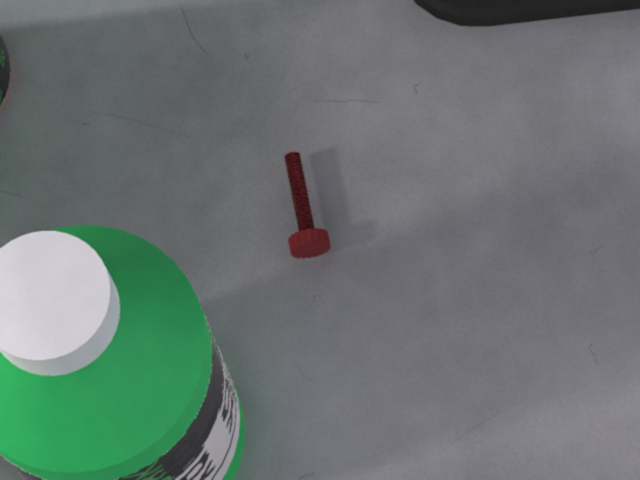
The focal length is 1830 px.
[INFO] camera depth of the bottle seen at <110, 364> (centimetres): 41.8
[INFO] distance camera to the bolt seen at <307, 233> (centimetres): 53.4
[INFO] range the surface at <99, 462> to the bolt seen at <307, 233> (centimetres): 12.6
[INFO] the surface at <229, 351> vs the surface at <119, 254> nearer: surface at <119, 254>
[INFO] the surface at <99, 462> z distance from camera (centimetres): 43.0
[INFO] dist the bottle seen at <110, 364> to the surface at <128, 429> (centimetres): 1.9
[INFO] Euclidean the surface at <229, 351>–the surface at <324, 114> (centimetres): 8.0
